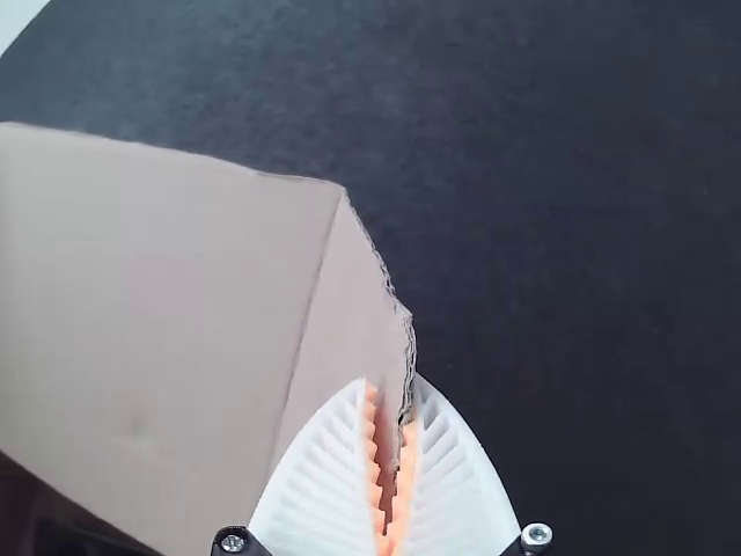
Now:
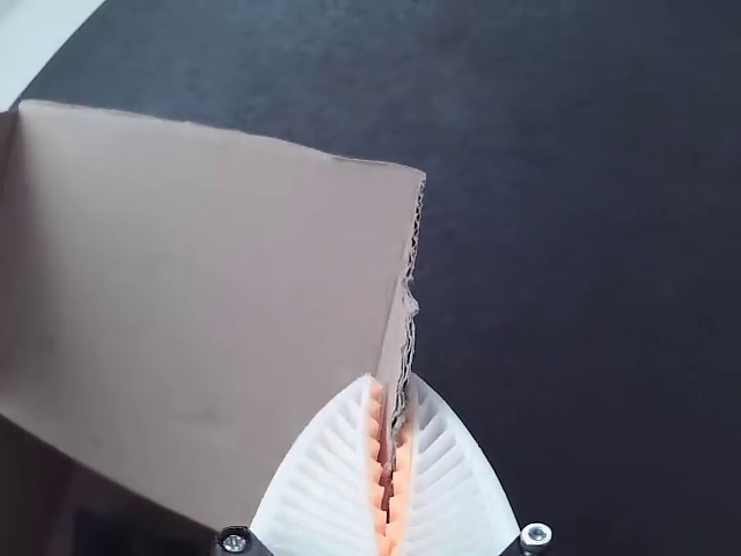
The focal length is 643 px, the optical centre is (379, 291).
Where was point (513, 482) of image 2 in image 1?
hidden
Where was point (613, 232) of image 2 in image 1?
[567, 226]
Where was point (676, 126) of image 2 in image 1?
[637, 112]
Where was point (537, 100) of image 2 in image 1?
[486, 87]
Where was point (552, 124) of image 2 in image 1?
[502, 113]
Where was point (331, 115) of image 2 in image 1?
[269, 110]
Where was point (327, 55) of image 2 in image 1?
[266, 47]
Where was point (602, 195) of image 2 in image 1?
[556, 187]
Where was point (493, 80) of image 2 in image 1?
[439, 68]
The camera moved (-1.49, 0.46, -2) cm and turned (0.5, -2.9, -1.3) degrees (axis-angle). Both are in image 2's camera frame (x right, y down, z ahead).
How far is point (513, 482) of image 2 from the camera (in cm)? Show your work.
Same point in image 1: hidden, so can't triangulate
Estimated depth ~ 26.6 cm
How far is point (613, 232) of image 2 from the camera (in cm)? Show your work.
Same point in image 1: (567, 226)
Lens distortion: too large to triangulate
Estimated depth ~ 31.3 cm
